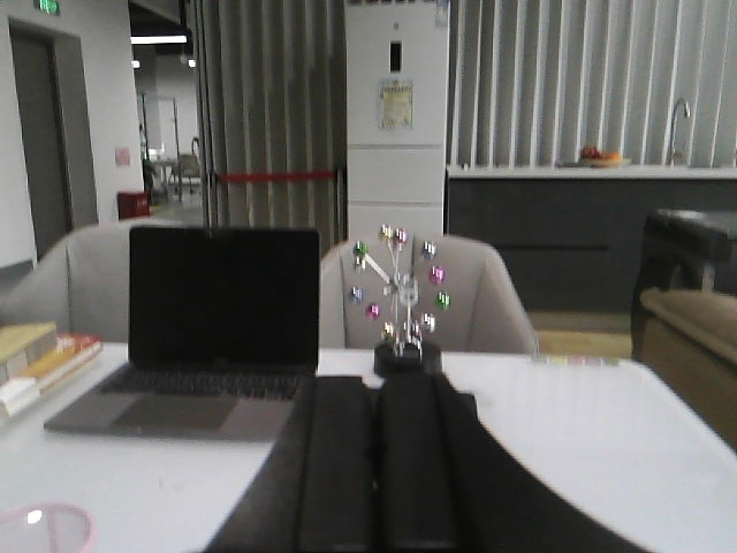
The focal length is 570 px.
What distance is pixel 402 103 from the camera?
10.954 ft

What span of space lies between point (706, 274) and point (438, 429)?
1984 millimetres

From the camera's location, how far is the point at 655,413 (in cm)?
74.4

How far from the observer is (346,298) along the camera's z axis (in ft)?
3.63

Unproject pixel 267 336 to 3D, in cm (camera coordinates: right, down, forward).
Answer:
(-15.1, 11.4, 88.0)

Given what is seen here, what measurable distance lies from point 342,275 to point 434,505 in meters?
1.03

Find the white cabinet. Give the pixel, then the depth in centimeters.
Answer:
(397, 69), 328.6 centimeters

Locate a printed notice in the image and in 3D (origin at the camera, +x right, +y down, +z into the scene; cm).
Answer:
[397, 104], at (19.5, -93.5, 334.5)

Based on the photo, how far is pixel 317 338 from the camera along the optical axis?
34.40 inches

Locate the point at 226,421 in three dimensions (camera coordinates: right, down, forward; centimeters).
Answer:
(-17.1, 19.5, 70.5)

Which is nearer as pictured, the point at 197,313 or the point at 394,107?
the point at 197,313

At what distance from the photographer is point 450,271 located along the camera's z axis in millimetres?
1097

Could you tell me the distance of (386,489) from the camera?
8.5 centimetres

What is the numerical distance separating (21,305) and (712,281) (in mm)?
1857

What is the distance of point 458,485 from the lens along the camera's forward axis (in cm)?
8.2

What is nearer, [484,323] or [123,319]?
[484,323]

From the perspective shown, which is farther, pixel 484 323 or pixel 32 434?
pixel 484 323

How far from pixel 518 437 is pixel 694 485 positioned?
182 mm

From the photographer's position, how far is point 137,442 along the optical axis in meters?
0.67
